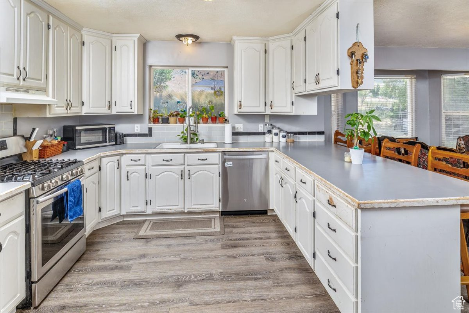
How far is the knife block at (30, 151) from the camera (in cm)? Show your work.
Endpoints: (28, 140), (28, 161)
Actual span ≈ 18.7 cm
Apparent span = 161 - 140 = 21 px
Focal length ≈ 290 px
Depth = focal length * actual span / apparent span = 290 * 18.7 / 21 = 258.2 cm
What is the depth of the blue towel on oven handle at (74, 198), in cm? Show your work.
Endpoints: (72, 181), (74, 220)
Actual span ≈ 31.6 cm
Apparent span = sqrt((74 - 72)^2 + (220 - 181)^2) = 39 px
Depth = focal length * actual span / apparent span = 290 * 31.6 / 39 = 235.0 cm
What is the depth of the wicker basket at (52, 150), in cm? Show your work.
Endpoints: (38, 149), (62, 149)
Actual span ≈ 23.4 cm
Apparent span = 62 - 38 = 24 px
Depth = focal length * actual span / apparent span = 290 * 23.4 / 24 = 282.8 cm
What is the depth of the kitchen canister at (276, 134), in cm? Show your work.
Endpoints: (275, 126), (275, 142)
Actual span ≈ 22.5 cm
Apparent span = 142 - 126 = 16 px
Depth = focal length * actual span / apparent span = 290 * 22.5 / 16 = 407.8 cm
